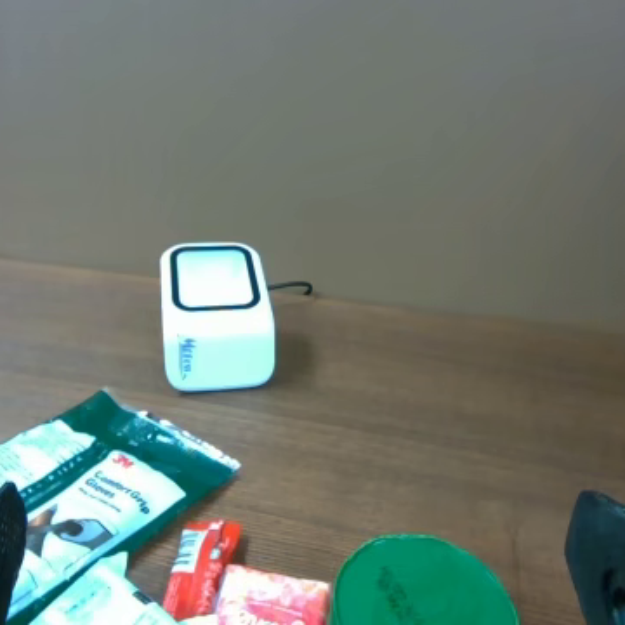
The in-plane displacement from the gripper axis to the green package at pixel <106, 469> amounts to 0.121 m left and 0.166 m down.
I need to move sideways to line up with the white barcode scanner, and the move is 0.063 m left.
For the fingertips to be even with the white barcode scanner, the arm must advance 0.330 m.
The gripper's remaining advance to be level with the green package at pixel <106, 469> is 0.208 m.
